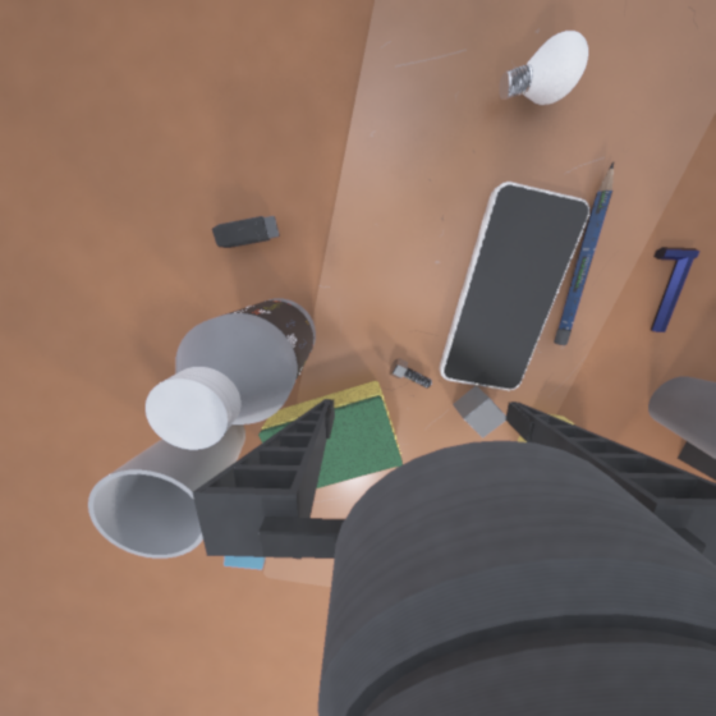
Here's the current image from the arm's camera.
The sponge at pixel (352, 434) is at a depth of 22.5 cm.
Looking through the camera, the cup at pixel (156, 501) is about 21.1 cm away.
In the real scene, the pencil at pixel (584, 257) and the phone at pixel (512, 284) are separated by 5.8 cm, point to point.
The distance separating the cup at pixel (156, 501) and the bottle at pixel (232, 372) is roughly 17.7 cm.
Relative to the camera, the phone at pixel (512, 284) sits at a depth of 21.8 cm.
Relative to the bottle at pixel (232, 372), the pencil at pixel (584, 257) is further back by 9.7 cm.
